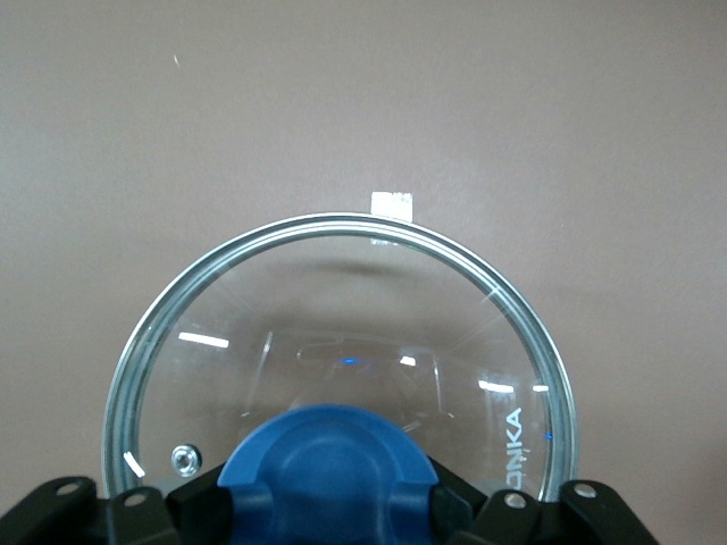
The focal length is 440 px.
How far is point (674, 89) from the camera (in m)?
0.258
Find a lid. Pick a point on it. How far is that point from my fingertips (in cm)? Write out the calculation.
Where the fingertips would meet: pixel (339, 443), depth: about 16.4 cm
Lid: pixel (365, 311), depth: about 25.9 cm
Ahead = object depth - fingertip depth = 25.9 - 16.4 = 9.5 cm
Right of the fingertips: about 0.9 cm
Down from the fingertips: about -4.2 cm
Distance = sqrt(ahead^2 + right^2 + down^2) = sqrt(9.5^2 + 0.9^2 + (-4.2)^2) = 10.4 cm
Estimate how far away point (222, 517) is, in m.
0.094
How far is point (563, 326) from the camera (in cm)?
26.0
